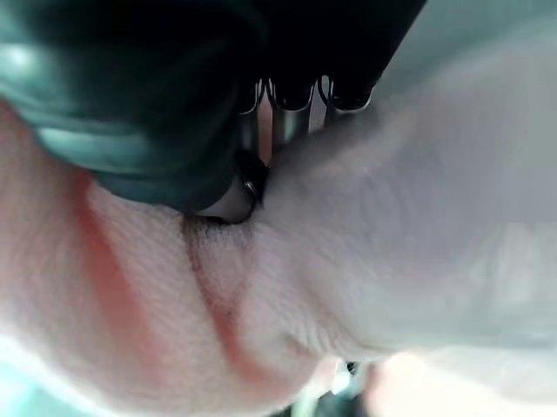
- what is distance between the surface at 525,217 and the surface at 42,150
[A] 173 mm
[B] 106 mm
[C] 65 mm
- A
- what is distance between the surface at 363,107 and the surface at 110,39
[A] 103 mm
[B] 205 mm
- A
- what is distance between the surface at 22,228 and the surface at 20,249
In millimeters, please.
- 8 mm
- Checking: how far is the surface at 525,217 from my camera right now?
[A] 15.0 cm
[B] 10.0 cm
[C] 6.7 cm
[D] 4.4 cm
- B
